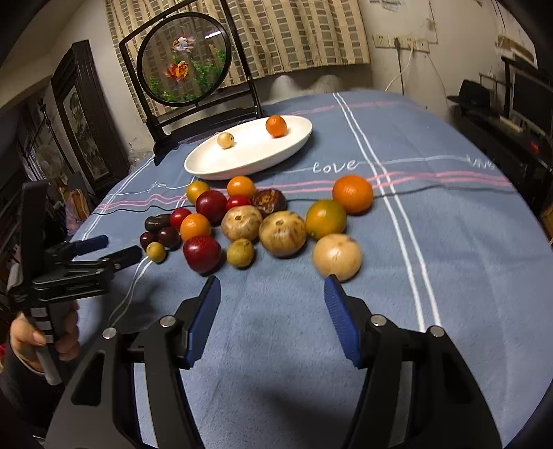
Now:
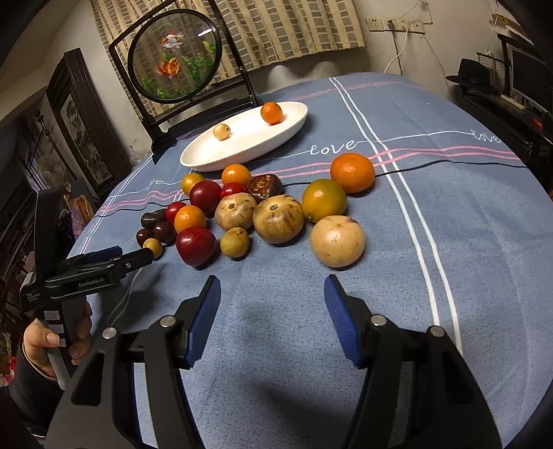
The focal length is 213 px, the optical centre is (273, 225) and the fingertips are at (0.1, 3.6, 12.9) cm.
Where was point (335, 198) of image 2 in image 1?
[337, 218]
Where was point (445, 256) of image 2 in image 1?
[433, 275]
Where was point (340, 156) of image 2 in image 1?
[342, 178]
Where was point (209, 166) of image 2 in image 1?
[214, 175]
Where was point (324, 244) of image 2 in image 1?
[325, 260]
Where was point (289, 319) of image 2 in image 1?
[292, 326]
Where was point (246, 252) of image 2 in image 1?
[250, 262]
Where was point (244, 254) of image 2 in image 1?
[249, 264]
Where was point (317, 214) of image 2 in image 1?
[320, 232]
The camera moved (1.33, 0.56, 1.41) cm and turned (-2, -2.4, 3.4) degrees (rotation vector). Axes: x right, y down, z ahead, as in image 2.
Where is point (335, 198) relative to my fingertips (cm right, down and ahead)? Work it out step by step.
Same point in image 1: (337, 218)
Lens distortion: small
With the camera's turn undone = (337, 218) rotated by (2, 2.4, -3.4) degrees = (346, 206)
Shift in x = 346 - 335 = 11 px
Pixels from centre = 346 - 273 = 73 px
Depth = (focal length × move right - pixels from centre × move ahead) / shift = (213 × 1.33 - 73 × 1.41) / 11 = (283.29 - 102.93) / 11 = 180.36 / 11 = 16.4 cm
Right of the camera = (x - centre x) × depth / focal length = (335 - 273) × 16.4 / 213 = 4.8 cm
Down from the camera = (y - centre y) × depth / focal length = (198 - 225) × 16.4 / 213 = -2.1 cm
Offset = (right, down, depth) - fingertips = (4.8, -2.1, 16.4) - (0.1, 3.6, 12.9) = (4.7, -5.7, 3.5) cm
Between the fingers? no
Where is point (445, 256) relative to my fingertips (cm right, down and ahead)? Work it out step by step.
Same point in image 1: (433, 275)
Lens distortion: too large to triangulate
Depth by eye ≈ 11.8 cm
Right of the camera ≈ 12.7 cm
Down from the camera ≈ 2.3 cm
Offset = (right, down, depth) - fingertips = (12.7, 2.3, 11.8) - (0.1, 3.6, 12.9) = (12.6, -1.3, -1.1) cm
Between the fingers? no
